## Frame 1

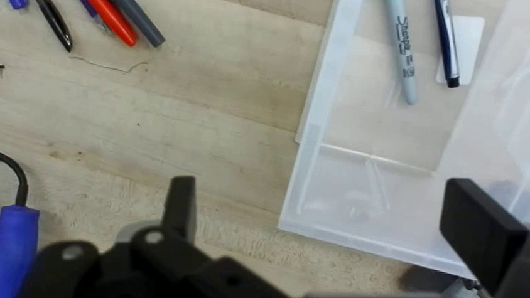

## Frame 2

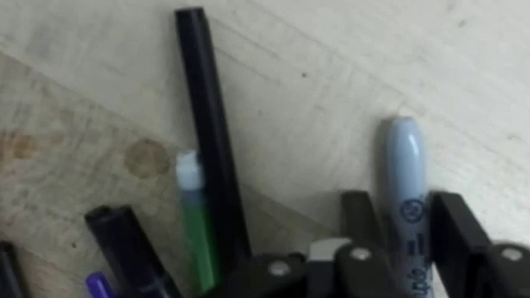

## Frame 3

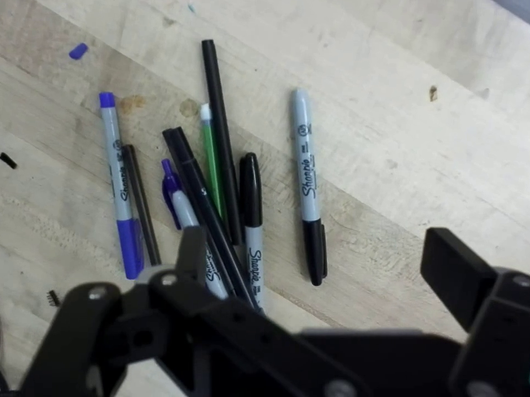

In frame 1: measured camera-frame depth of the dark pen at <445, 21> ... 34 cm.
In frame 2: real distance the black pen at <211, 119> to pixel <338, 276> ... 6 cm.
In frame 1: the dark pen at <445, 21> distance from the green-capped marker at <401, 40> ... 3 cm.
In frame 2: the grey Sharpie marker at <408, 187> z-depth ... 16 cm.
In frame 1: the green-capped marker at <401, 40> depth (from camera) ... 35 cm.
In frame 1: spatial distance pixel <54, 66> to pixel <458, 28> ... 34 cm.
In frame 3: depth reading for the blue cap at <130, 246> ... 29 cm.
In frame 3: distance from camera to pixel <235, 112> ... 27 cm.
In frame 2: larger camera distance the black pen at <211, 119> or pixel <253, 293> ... The black pen at <211, 119>.
